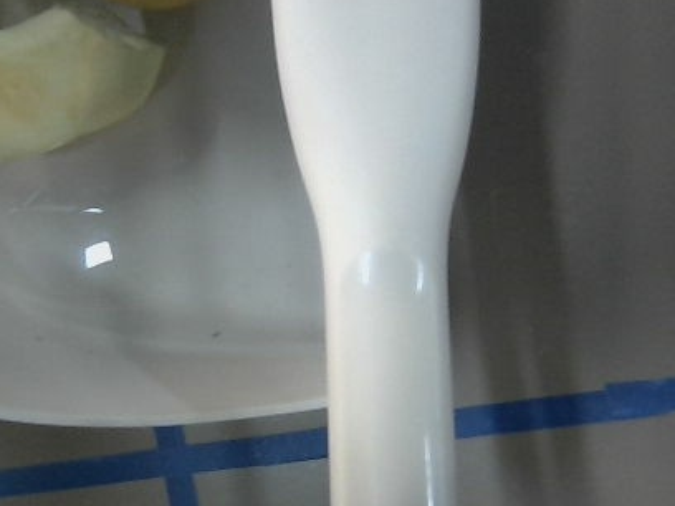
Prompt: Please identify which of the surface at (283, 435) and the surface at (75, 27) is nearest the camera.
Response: Out of the surface at (283, 435) and the surface at (75, 27), closest to the camera is the surface at (75, 27).

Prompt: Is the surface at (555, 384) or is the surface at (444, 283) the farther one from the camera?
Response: Ranking the surface at (555, 384) and the surface at (444, 283) by depth, the farther comes out as the surface at (555, 384).

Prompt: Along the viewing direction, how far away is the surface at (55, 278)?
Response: The z-distance from the camera to the surface at (55, 278) is 0.238 m.

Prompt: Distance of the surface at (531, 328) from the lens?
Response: Along the camera's viewing axis, the surface at (531, 328) is 0.226 m out.

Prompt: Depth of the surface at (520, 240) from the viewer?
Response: The surface at (520, 240) lies at roughly 0.223 m from the camera.

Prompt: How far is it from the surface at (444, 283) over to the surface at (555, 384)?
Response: The actual distance between the surface at (444, 283) and the surface at (555, 384) is close to 0.088 m.

